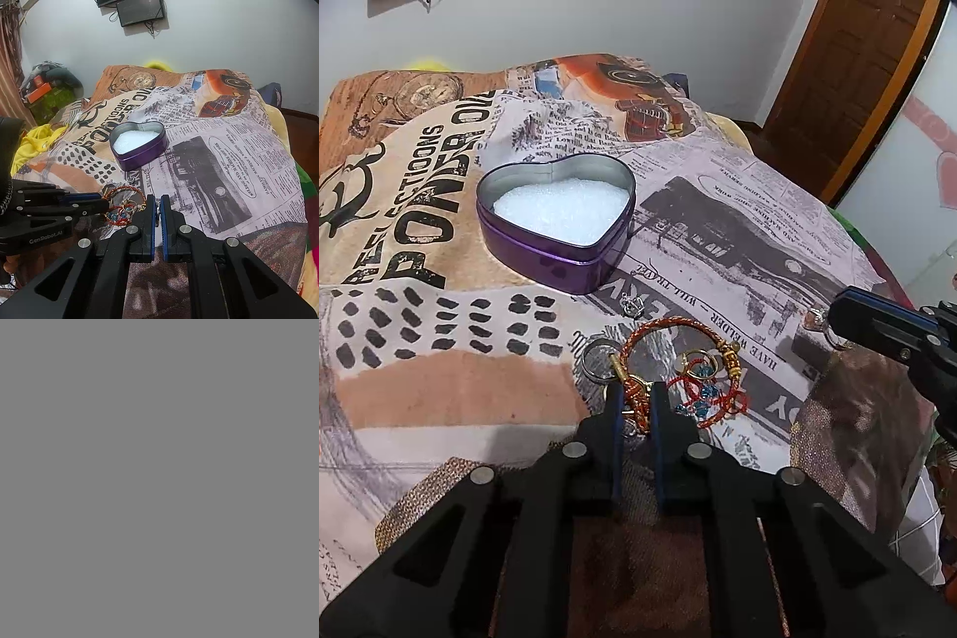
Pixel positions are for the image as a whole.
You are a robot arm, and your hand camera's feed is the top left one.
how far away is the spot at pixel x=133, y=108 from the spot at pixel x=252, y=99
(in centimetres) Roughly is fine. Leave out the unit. 37
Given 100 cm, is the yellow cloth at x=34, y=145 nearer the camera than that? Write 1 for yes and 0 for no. 1
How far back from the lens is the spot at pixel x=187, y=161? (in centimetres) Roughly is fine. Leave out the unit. 22
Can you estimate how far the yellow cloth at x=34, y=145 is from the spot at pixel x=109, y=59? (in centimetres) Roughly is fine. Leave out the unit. 121
